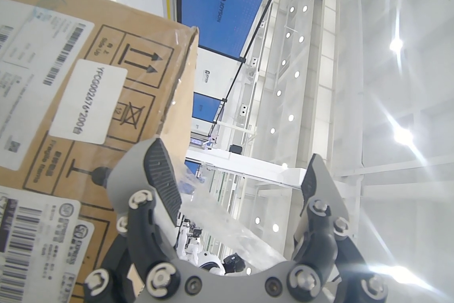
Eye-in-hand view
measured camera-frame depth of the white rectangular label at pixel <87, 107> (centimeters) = 10.2
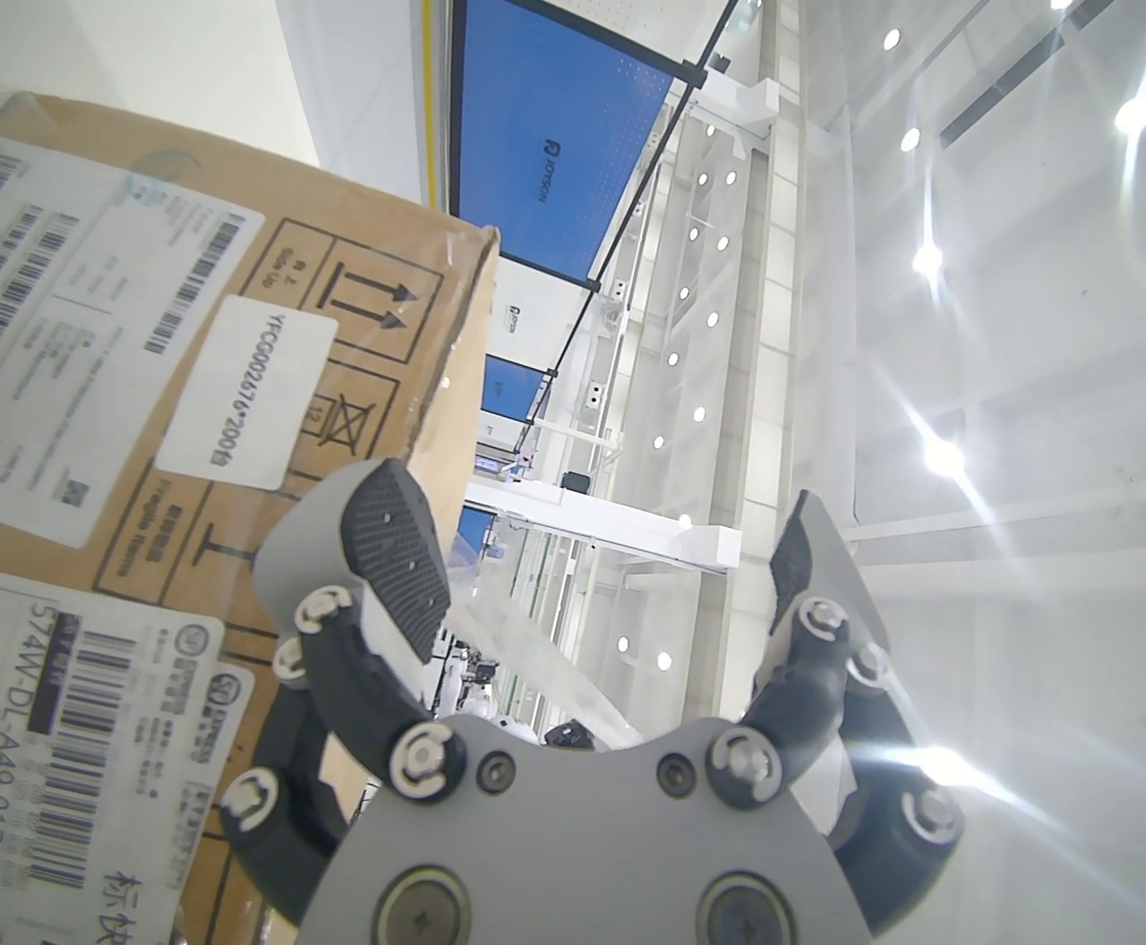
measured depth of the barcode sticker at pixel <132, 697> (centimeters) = 8.0
